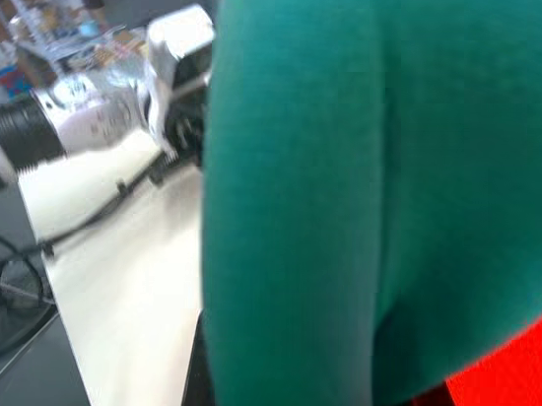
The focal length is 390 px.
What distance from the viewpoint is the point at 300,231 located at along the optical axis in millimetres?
45

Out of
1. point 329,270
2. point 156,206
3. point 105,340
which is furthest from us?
point 156,206

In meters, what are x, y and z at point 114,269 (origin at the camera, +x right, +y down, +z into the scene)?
(-0.129, 0.055, 0.318)

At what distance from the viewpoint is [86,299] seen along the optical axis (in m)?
0.302

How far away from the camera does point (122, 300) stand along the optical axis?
0.288 meters

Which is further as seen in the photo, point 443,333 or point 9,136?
point 9,136

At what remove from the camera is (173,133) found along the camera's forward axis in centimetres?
33.2

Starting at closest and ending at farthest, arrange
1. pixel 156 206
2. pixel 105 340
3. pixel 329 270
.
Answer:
pixel 329 270, pixel 105 340, pixel 156 206

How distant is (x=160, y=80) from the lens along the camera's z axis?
0.947 feet

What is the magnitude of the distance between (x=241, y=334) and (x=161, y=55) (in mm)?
253

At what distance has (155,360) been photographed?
0.240 meters

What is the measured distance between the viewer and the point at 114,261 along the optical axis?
12.81 inches

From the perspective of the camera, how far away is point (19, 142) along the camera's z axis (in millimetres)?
313

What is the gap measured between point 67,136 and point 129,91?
65mm

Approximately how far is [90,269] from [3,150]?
0.385ft

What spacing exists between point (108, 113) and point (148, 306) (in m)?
0.173

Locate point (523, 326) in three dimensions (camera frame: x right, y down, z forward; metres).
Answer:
(0.039, 0.019, 0.058)

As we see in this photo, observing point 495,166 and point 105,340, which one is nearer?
point 495,166

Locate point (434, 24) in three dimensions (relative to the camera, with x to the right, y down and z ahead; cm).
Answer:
(1.9, -2.1, 4.6)

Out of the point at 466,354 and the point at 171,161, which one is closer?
the point at 466,354

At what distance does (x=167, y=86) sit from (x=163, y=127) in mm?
51

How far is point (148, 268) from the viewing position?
307 millimetres

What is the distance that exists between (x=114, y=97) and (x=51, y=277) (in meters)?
0.167
